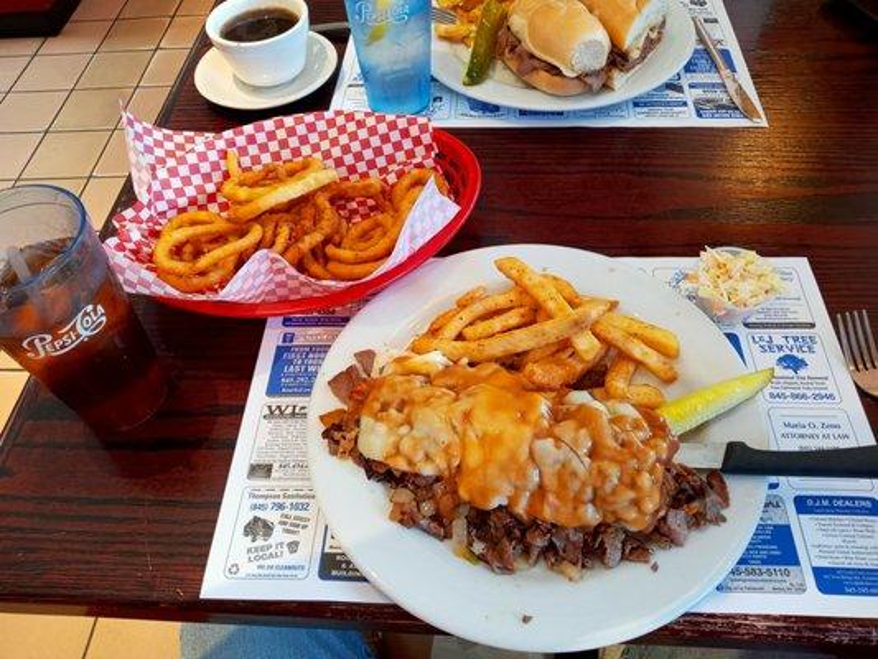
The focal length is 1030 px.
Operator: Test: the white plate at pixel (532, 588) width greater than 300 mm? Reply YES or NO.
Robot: NO
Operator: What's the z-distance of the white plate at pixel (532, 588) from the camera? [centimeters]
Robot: Around 51.7 cm
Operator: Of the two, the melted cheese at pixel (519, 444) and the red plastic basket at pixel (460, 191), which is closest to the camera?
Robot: The melted cheese
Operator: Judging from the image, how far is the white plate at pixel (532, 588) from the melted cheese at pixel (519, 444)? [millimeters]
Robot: Around 74 mm
